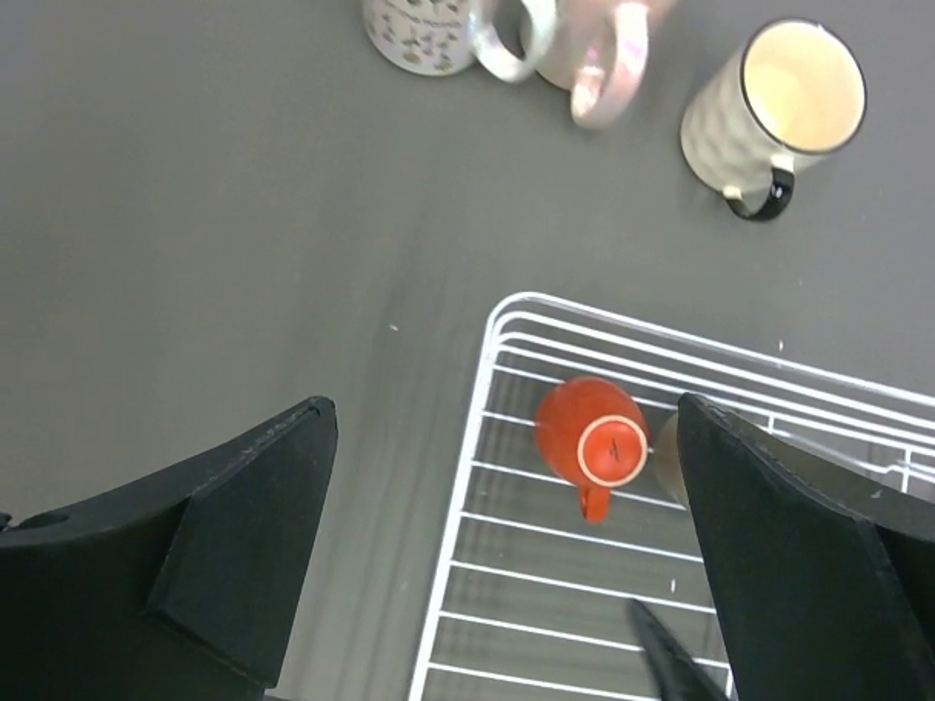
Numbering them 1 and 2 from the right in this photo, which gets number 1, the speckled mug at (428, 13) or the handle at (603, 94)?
The handle

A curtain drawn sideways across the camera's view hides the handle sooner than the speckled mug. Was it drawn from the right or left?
Right

